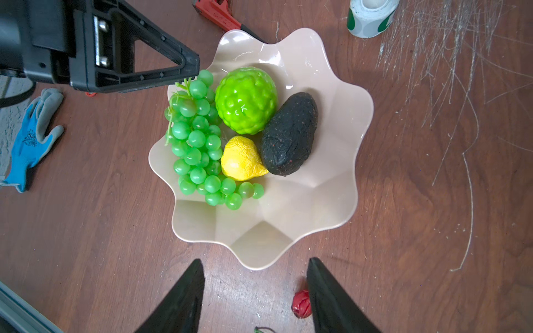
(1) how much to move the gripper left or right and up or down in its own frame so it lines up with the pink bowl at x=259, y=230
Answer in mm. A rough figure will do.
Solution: right 6 mm, down 73 mm
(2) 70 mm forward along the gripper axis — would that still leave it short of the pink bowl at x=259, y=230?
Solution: yep
